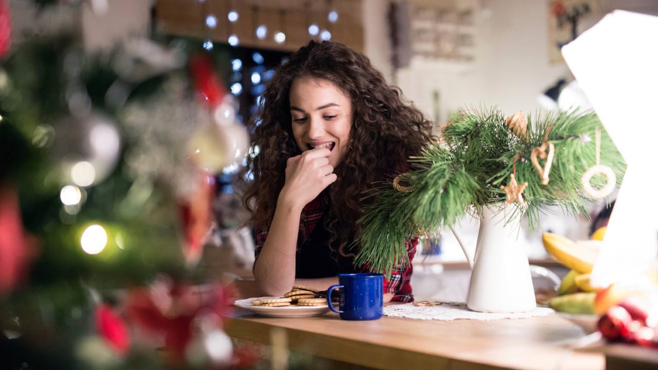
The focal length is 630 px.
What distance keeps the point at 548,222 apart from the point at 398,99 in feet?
8.65

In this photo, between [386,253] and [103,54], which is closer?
[103,54]

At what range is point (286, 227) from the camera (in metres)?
1.51

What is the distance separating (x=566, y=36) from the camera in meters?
4.43

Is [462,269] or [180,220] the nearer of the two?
[180,220]

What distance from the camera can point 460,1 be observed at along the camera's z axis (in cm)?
485

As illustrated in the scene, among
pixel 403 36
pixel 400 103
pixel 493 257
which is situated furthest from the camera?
pixel 403 36

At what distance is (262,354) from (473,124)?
57 centimetres

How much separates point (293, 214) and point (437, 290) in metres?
2.18

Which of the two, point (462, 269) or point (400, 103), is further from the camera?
point (462, 269)

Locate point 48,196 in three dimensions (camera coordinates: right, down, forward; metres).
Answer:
(-0.18, 0.01, 0.41)

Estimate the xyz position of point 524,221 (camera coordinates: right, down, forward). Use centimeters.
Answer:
(113, 21, 360)

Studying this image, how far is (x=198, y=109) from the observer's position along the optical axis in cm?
45

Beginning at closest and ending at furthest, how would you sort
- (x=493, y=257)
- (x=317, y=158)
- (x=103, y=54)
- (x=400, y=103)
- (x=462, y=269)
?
(x=103, y=54) < (x=493, y=257) < (x=317, y=158) < (x=400, y=103) < (x=462, y=269)

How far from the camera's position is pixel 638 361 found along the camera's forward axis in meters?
0.65

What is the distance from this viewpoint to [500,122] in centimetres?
116

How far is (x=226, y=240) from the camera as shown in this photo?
133 inches

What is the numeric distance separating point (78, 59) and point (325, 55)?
1.39 m

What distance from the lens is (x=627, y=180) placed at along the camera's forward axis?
2.95 ft

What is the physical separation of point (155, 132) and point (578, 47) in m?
0.74

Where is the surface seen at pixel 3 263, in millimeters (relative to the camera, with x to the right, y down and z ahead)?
(-194, 47, 373)

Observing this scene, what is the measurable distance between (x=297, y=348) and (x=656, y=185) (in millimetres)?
606

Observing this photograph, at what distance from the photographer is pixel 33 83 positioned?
404mm
